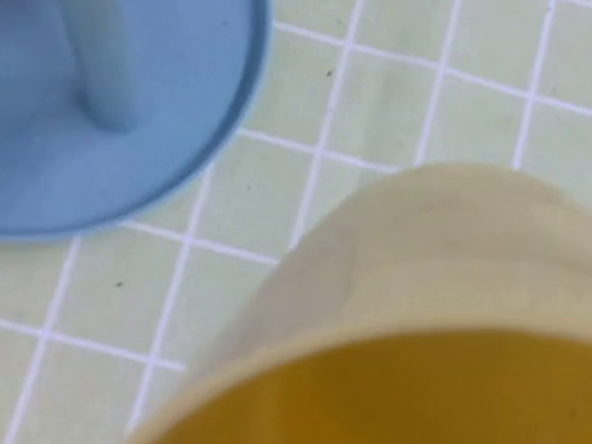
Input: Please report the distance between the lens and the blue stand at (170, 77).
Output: 42.8 cm.
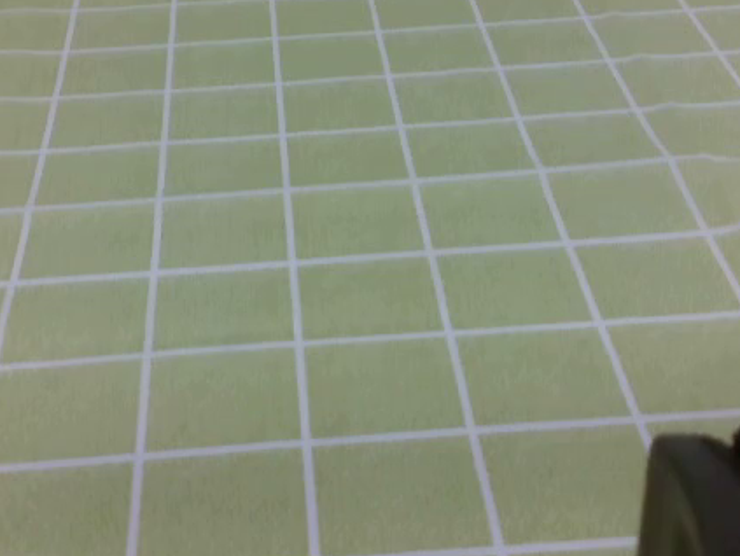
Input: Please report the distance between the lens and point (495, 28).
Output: 46.5 cm.
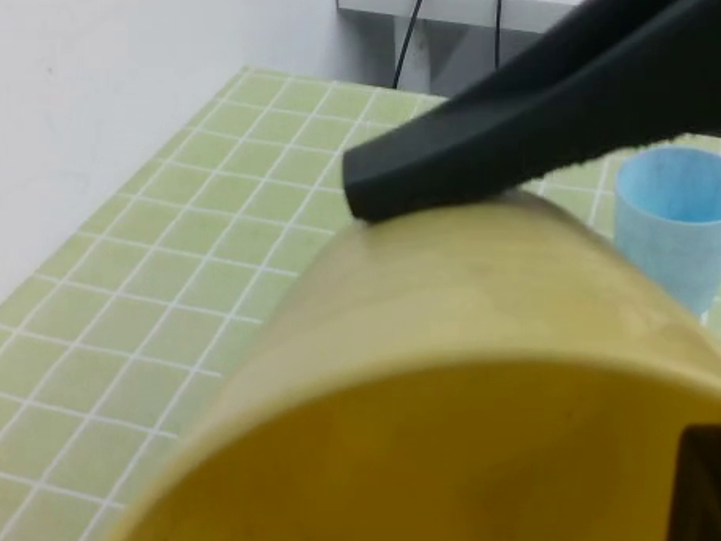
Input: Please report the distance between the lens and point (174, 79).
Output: 78.6 cm.
